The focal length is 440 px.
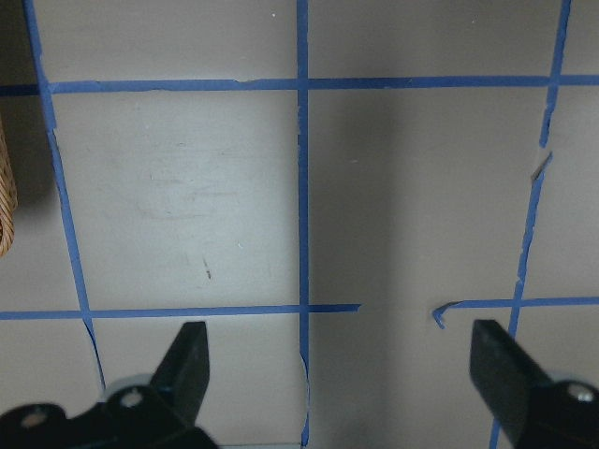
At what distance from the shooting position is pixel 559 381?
10.6cm

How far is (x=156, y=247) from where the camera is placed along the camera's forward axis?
457 millimetres

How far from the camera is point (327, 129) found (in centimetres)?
42.3

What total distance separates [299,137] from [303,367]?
267 mm

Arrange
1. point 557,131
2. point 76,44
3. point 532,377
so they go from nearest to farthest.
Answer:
1. point 532,377
2. point 76,44
3. point 557,131

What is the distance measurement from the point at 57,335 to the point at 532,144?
1.784 ft

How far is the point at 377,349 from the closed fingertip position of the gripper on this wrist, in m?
0.370

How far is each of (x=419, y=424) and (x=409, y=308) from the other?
0.547ft

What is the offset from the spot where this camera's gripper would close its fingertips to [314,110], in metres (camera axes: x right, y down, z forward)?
(-0.005, -0.145, 0.258)

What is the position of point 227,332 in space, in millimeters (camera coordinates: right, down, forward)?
(-89, 123, 493)

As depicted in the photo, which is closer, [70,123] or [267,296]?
[70,123]

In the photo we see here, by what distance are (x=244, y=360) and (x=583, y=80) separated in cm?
45.5

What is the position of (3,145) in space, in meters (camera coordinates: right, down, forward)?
(-0.270, -0.069, 0.387)

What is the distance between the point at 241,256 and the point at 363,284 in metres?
0.135

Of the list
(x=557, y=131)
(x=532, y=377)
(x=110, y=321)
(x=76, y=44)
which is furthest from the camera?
(x=110, y=321)

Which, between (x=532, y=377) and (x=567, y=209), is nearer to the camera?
(x=532, y=377)

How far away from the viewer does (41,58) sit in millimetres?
394

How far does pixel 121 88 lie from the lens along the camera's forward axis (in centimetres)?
40.4

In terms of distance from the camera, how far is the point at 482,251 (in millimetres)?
469

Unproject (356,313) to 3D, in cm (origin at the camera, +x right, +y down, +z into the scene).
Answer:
(5.5, 10.2, 49.0)

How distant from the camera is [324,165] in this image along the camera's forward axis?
43.4cm

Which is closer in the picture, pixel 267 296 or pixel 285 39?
pixel 285 39

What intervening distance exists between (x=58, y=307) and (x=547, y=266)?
0.535 m

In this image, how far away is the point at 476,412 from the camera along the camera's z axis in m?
0.541

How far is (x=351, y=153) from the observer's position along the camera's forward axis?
0.431m

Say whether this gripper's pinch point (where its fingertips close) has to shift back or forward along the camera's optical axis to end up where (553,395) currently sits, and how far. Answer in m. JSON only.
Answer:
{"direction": "back", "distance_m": 0.060}

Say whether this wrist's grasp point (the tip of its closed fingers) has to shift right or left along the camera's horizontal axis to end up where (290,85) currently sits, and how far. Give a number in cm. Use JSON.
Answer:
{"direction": "left", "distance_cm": 2.7}
